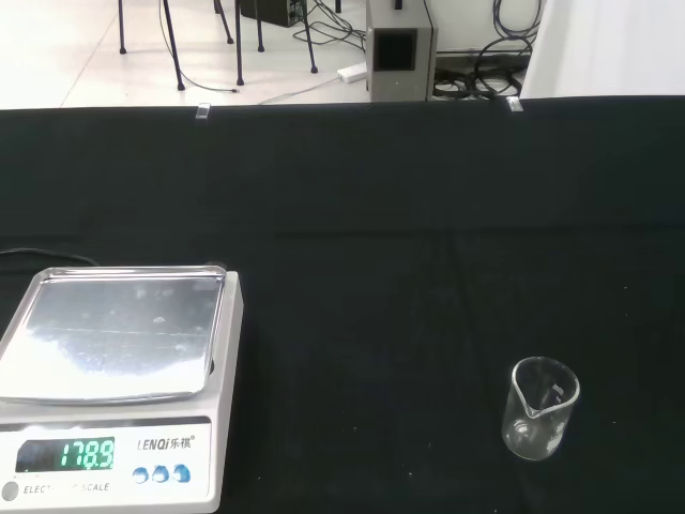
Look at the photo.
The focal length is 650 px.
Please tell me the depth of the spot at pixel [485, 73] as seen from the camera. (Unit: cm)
I'd say 253.6 cm.

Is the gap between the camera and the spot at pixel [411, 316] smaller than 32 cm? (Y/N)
N

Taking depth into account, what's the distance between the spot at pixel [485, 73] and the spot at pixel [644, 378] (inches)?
Estimated: 82.4 in.

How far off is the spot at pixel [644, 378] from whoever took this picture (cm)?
It's 63.0 cm away.

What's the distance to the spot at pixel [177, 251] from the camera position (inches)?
Around 30.3 in.

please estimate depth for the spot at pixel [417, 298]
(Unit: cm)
That's 71.1 cm.

